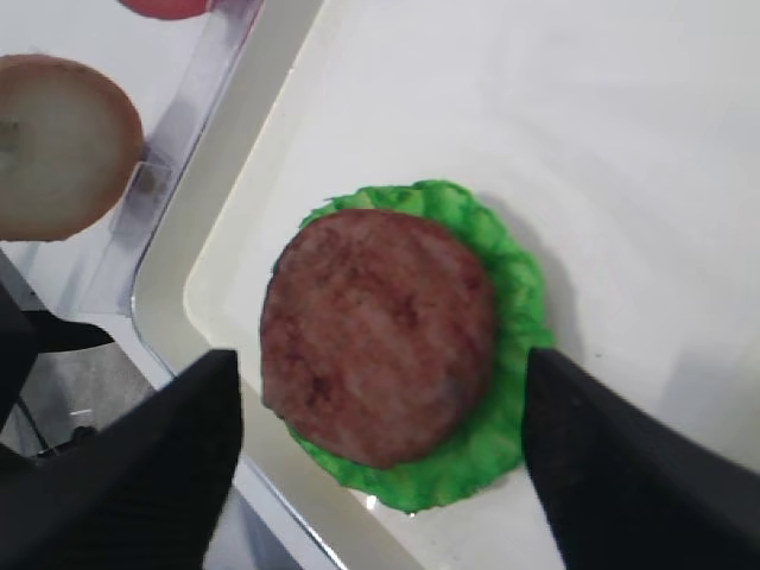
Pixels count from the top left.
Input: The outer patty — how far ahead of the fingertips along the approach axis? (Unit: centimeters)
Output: 6.7
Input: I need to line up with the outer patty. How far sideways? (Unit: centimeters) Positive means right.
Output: -0.1
